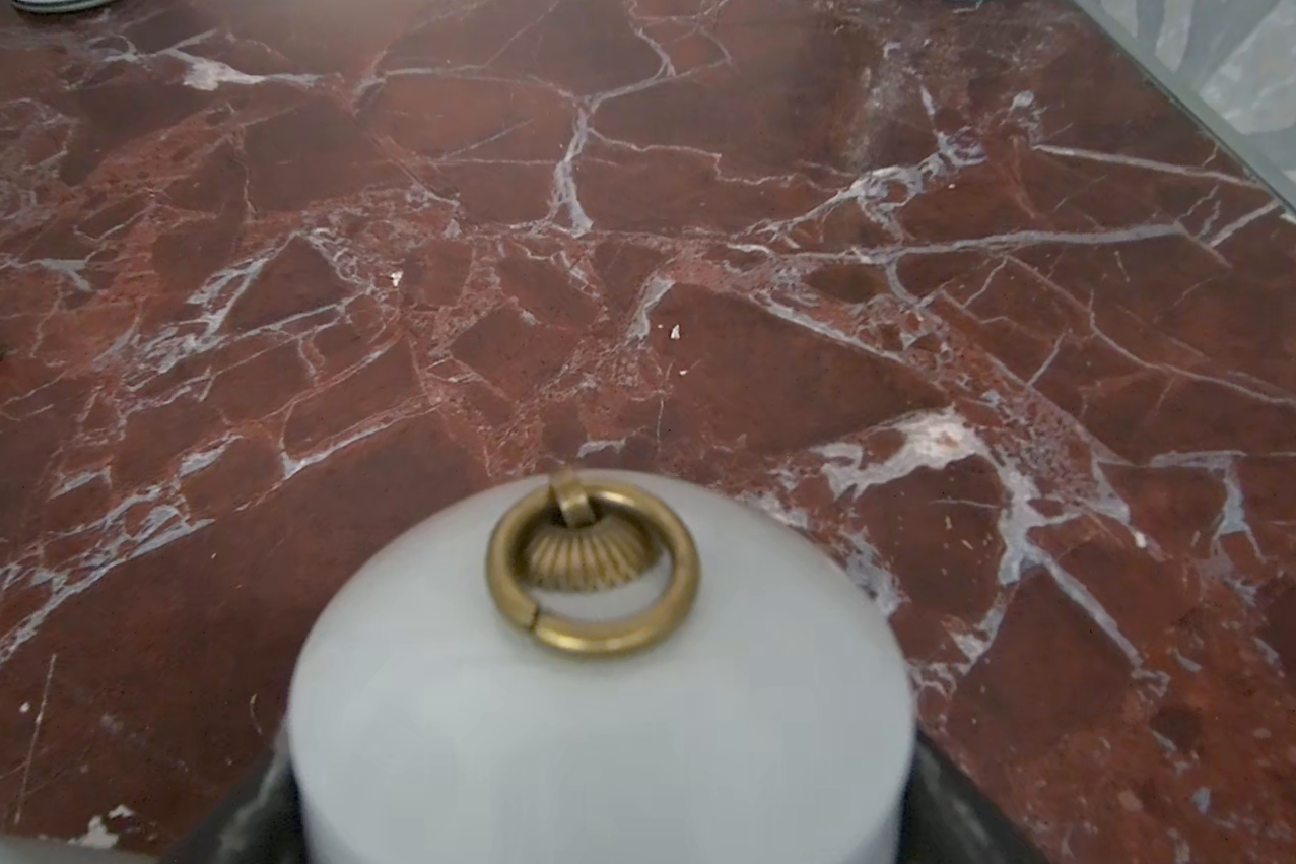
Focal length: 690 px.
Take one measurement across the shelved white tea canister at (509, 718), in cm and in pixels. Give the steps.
Actual size ~ 6.7 cm
Edges: (287, 718), (912, 718)
Size in pixels = 912 - 287 = 625 px
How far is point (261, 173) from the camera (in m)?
0.28
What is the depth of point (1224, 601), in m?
0.18
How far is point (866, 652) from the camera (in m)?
0.08
